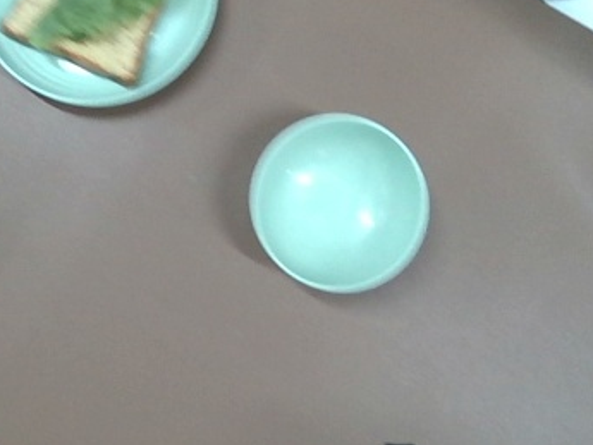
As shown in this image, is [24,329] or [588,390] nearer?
[24,329]

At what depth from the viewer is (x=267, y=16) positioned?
57.0 cm

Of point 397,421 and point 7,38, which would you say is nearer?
point 7,38

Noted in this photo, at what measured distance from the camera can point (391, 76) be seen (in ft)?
1.914

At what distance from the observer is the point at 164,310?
54.6 cm

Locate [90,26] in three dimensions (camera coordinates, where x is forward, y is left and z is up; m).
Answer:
(0.513, 0.163, 0.155)

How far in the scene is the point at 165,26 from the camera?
54.8 cm

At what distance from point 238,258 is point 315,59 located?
18.2 centimetres

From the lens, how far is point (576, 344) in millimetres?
595

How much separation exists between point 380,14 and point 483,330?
11.22 inches

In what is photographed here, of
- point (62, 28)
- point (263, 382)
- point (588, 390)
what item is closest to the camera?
point (62, 28)

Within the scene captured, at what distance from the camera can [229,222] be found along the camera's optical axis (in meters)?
0.557

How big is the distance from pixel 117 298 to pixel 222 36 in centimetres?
23.7

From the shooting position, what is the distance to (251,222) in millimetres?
560

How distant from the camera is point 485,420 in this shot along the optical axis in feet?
1.904

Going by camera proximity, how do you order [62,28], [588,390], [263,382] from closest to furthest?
[62,28]
[263,382]
[588,390]

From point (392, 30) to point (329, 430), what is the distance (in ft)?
1.132

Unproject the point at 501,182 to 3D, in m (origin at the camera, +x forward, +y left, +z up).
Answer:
(0.592, -0.174, 0.034)

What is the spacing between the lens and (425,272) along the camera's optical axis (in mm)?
579

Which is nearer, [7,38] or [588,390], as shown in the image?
[7,38]

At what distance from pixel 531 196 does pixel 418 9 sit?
18.9 centimetres

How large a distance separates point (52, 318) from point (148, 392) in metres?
0.100

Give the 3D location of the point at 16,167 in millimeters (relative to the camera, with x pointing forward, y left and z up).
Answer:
(534, 233, 46)
